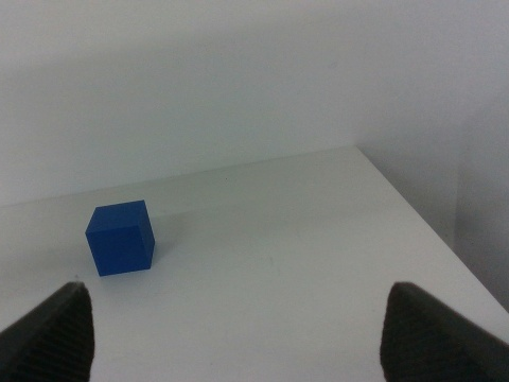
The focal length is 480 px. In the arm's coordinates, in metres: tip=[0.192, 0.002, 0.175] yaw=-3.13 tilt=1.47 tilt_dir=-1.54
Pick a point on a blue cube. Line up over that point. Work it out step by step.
Blue cube: at (120, 238)
Going straight down, the gripper lands: below the picture
Offset right in the picture ≈ -0.114 m
Offset up in the picture ≈ 0.288 m
Picture right, in the arm's axes = (cos(yaw), sin(yaw)) = (cos(-3.13), sin(-3.13)) = (-1.000, -0.012)
Picture up, in the arm's axes = (-sin(yaw), cos(yaw)) = (0.012, -1.000)
Move = offset right × picture right + offset up × picture up = -0.114 × (-1.000, -0.012) + 0.288 × (0.012, -1.000) = (0.117, -0.287) m
Target = tip + move = (0.192, 0.002) + (0.117, -0.287) = (0.309, -0.285) m
Distance to move = √(0.117² + (-0.287)²) = 0.310 m
Lined up already (within 0.02 m)? 0.310 ≥ 0.02, so no
